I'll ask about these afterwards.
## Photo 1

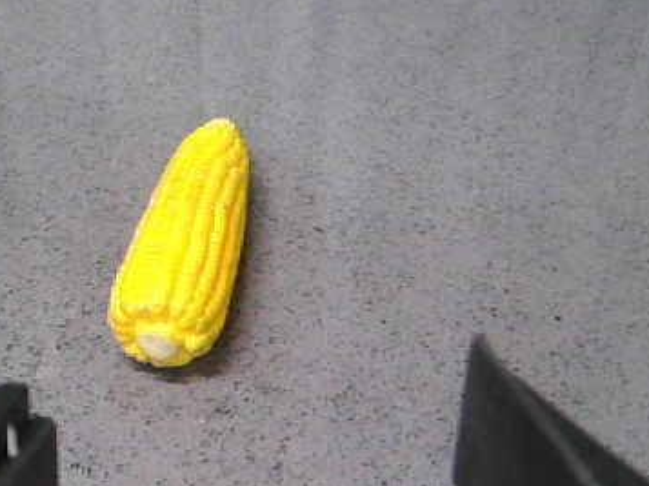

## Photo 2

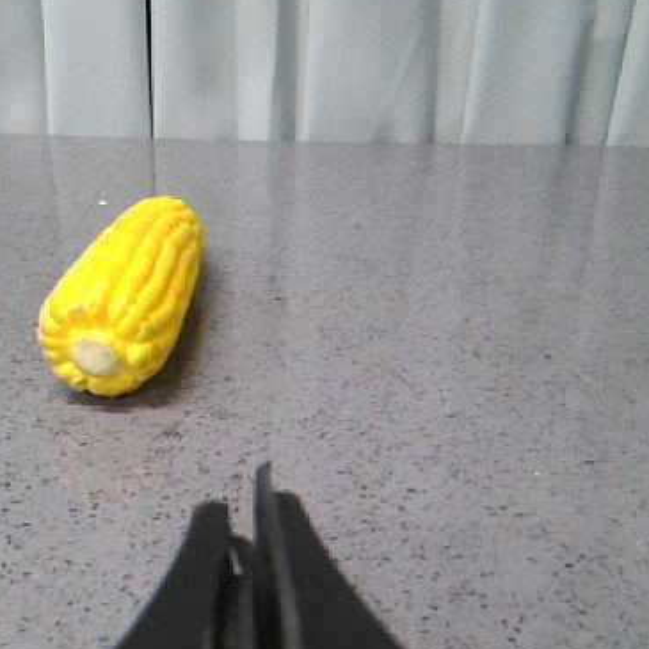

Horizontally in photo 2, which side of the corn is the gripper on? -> right
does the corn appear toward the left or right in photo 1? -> left
